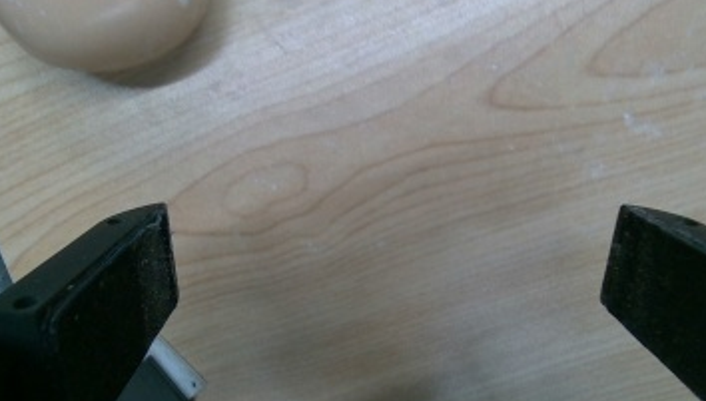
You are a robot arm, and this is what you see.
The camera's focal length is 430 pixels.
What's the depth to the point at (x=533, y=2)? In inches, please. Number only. 4.6
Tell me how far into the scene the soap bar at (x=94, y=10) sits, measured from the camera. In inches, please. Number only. 3.6
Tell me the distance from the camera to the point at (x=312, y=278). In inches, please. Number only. 4.8
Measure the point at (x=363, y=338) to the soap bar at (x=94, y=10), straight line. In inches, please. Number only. 4.1
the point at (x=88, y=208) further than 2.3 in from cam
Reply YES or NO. YES
